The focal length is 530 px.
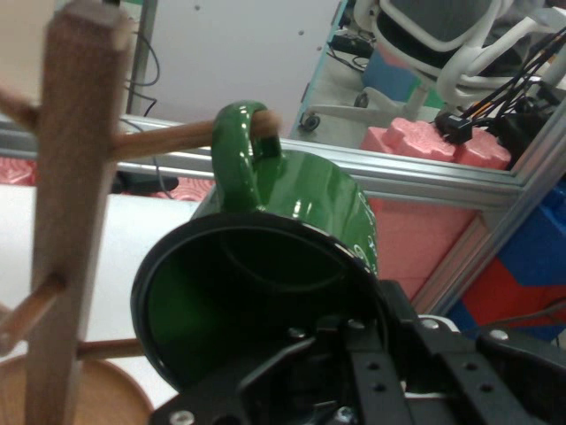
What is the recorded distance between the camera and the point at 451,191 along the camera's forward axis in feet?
3.359

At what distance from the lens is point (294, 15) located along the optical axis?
967mm

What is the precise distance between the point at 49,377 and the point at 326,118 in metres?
2.045

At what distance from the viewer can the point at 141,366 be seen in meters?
0.451

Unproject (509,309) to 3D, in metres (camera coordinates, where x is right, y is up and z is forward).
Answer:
(0.506, -0.218, 1.208)

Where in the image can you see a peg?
[169,136]

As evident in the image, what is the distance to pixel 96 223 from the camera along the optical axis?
21.1 cm

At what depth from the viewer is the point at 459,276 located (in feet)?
4.154

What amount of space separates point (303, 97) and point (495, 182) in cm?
41.5

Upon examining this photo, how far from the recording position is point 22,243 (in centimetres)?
50.9

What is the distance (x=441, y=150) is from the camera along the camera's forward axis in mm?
1083

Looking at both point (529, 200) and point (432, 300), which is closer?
point (529, 200)

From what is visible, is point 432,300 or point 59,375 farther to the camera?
point 432,300

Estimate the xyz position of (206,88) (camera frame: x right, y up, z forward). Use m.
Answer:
(-0.146, 0.233, 1.015)

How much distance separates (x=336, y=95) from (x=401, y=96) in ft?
0.986

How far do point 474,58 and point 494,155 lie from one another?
488mm

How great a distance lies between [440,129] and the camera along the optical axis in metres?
1.129
